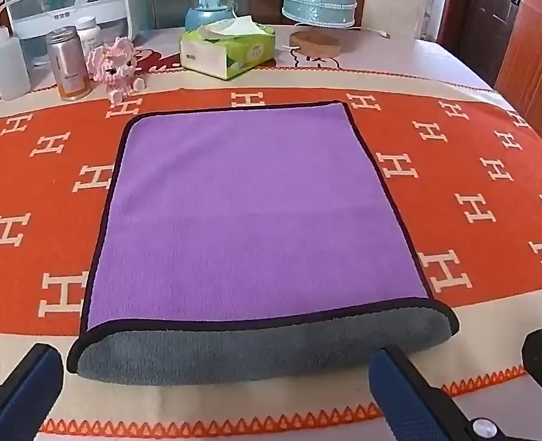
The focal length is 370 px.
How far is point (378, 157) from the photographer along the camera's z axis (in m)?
0.432

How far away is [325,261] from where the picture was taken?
315 millimetres

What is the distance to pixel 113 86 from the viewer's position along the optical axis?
18.66 inches

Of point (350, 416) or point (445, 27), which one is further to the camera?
point (445, 27)

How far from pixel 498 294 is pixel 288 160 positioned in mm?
266

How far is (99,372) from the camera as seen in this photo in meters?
0.211

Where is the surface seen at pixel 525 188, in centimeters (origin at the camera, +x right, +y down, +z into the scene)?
(37.2, -5.2, 43.6)

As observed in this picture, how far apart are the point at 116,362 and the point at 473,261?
341mm

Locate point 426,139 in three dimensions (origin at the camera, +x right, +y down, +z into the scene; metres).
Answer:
(0.220, -0.113, 0.474)

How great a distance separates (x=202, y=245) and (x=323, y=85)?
14.27 inches

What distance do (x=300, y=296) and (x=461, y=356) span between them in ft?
0.498

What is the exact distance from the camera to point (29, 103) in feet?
1.585

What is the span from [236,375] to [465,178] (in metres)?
0.374

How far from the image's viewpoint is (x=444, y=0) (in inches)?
101.94

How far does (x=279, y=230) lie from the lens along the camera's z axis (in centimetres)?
33.4

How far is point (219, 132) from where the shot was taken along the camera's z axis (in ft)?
1.386

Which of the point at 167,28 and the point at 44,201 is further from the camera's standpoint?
the point at 167,28

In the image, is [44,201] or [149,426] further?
[44,201]

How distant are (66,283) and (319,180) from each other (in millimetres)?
268

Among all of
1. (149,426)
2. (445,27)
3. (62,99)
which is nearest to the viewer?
(149,426)

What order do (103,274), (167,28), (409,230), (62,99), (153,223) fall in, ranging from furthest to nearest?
(167,28) > (62,99) > (409,230) > (153,223) > (103,274)

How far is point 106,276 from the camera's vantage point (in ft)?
0.925

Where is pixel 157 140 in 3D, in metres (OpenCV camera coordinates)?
(-0.129, -0.094, 0.404)
